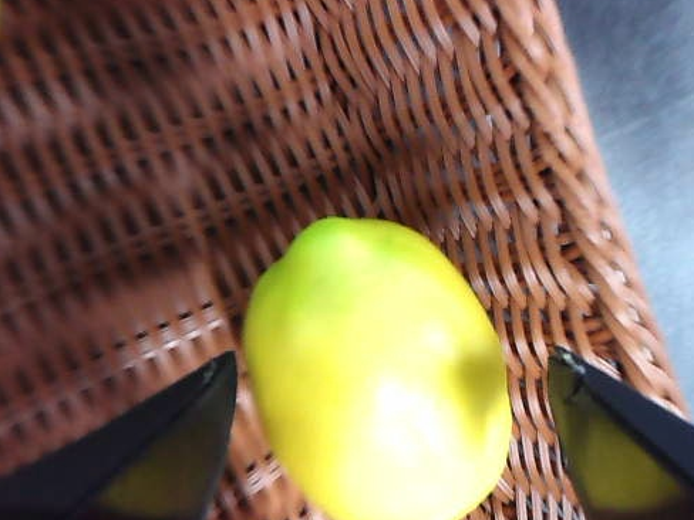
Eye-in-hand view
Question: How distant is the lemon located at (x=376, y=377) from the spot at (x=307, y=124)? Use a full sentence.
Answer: The distance from the spot at (x=307, y=124) to the lemon located at (x=376, y=377) is 3.1 inches.

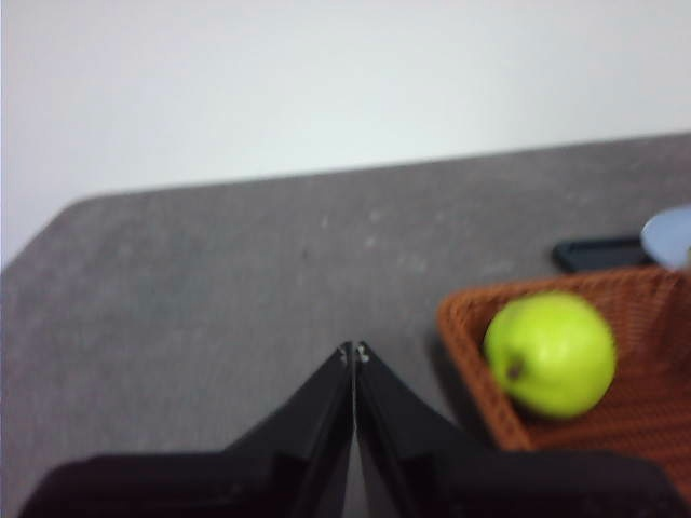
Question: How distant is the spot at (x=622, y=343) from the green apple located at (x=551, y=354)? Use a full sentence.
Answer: The distance from the green apple located at (x=551, y=354) to the spot at (x=622, y=343) is 5.0 inches.

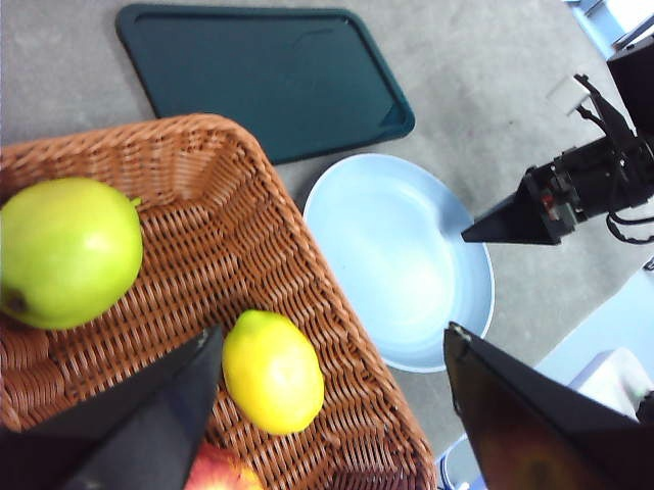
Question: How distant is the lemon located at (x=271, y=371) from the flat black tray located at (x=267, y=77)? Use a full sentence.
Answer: The distance from the flat black tray located at (x=267, y=77) to the lemon located at (x=271, y=371) is 11.5 inches.

